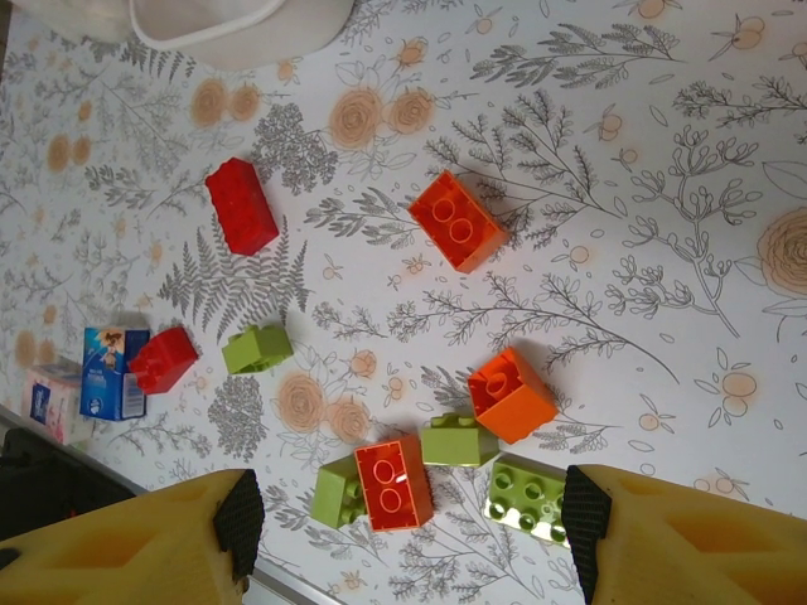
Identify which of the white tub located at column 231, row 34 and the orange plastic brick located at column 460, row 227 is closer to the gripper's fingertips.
The orange plastic brick

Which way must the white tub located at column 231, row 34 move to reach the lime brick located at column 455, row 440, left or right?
Right

